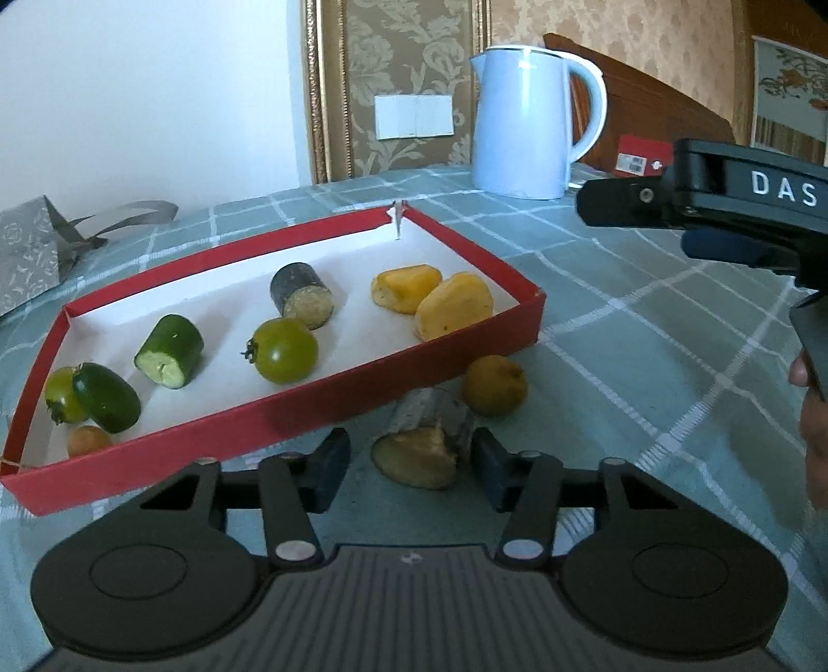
Which should a helper touch first if told to work through the objects from right to left in this photo, the green tomato seen at [283, 350] or the round yellow fruit seen at [493, 385]?
a) the round yellow fruit
b) the green tomato
Answer: a
Would the round yellow fruit seen at [493, 385] lead if the blue kettle seen at [527, 119] and the round yellow fruit seen at [493, 385] got reeled in toward the camera together?
a) no
b) yes
Answer: b
In image coordinates where x increases rightward, what sign, positive or negative, does the horizontal displacement from the blue kettle seen at [527, 119] to the green tomato seen at [283, 350] have?
a) negative
b) positive
Answer: a
Suppose someone stood far beyond both objects, looking straight back toward the camera. Which would be nearer to them, the blue kettle seen at [527, 119] or the round yellow fruit seen at [493, 385]?
a) the round yellow fruit
b) the blue kettle
Answer: b
